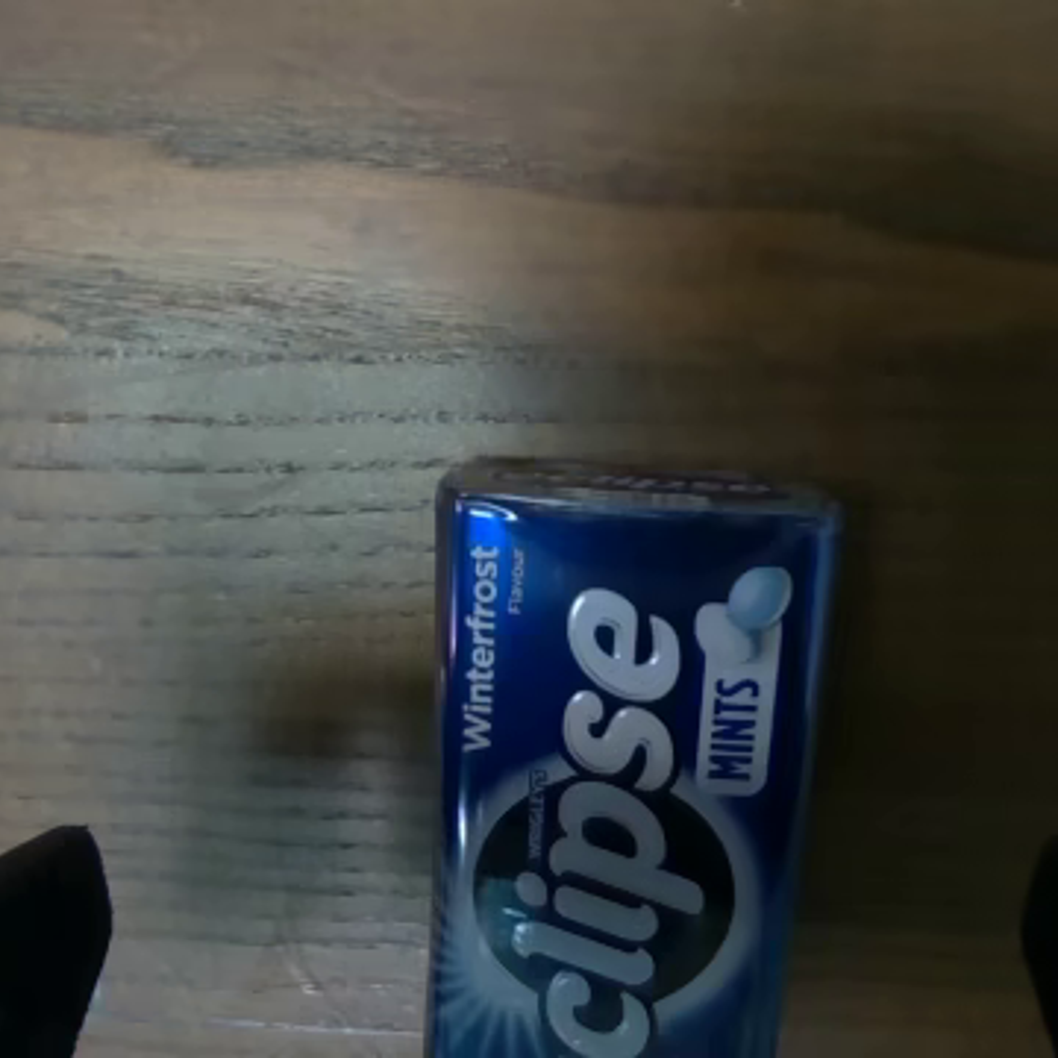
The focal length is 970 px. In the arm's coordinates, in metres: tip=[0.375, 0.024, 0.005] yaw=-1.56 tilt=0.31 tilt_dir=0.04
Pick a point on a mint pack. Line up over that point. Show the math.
Mint pack: at (636, 794)
Where the gripper would land: (579, 833)
Gap right in the picture ≈ 0.005 m
Gap up in the picture ≈ 0.006 m
Picture right, in the arm's axes = (cos(yaw), sin(yaw)) = (cos(-1.56), sin(-1.56)) = (0.011, -1.000)
Picture up, in the arm's axes = (-sin(yaw), cos(yaw)) = (1.000, 0.011)
Move = gap right × picture right + gap up × picture up = 0.005 × (0.011, -1.000) + 0.006 × (1.000, 0.011) = (0.006, -0.005) m
New position = tip + move = (0.375, 0.024) + (0.006, -0.005) = (0.381, 0.019) m
Length of the move = √(0.006² + (-0.005)²) = 0.008 m
Lined up before the move (within 0.02 m)? 0.008 < 0.02, so yes
